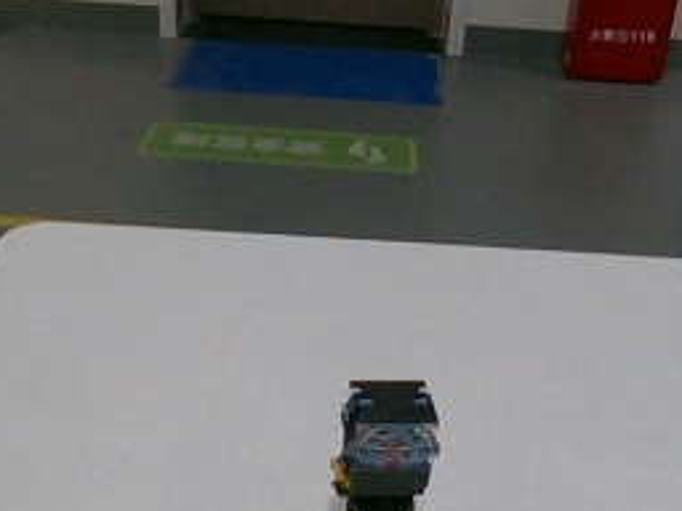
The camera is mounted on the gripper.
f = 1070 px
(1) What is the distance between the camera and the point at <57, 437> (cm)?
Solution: 51.2 cm
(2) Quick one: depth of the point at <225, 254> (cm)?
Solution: 72.0 cm
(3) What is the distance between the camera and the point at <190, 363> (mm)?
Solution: 585 mm
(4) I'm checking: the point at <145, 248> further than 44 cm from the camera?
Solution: yep
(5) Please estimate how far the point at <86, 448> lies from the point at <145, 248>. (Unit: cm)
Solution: 24.0 cm
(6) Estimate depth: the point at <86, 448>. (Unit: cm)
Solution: 50.5 cm
